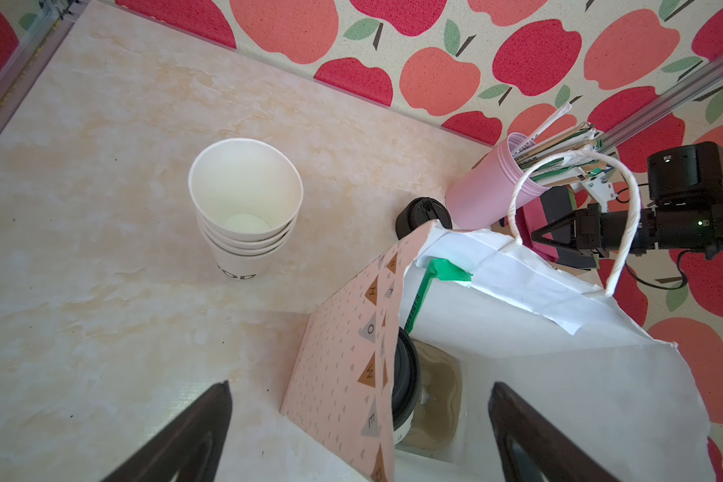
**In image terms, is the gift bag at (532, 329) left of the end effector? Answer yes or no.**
no

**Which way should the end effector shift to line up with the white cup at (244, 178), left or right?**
left

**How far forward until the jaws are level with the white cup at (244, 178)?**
206 millimetres

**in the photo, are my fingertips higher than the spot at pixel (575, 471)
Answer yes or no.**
yes

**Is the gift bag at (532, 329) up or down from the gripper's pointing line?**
down

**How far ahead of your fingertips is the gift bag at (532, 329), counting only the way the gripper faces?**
121 millimetres

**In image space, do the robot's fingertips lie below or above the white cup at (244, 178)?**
below

